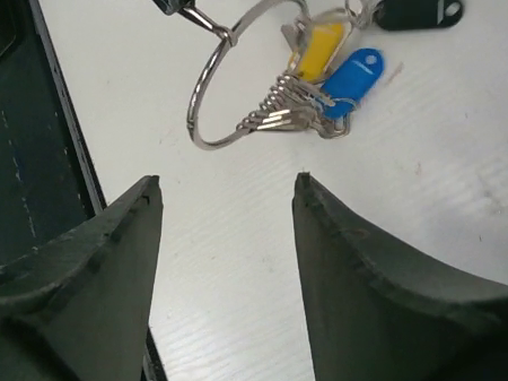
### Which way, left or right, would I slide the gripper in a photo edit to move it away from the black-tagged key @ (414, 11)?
left

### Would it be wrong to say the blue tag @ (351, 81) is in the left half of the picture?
yes

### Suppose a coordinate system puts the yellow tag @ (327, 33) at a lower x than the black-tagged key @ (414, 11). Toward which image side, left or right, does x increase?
right

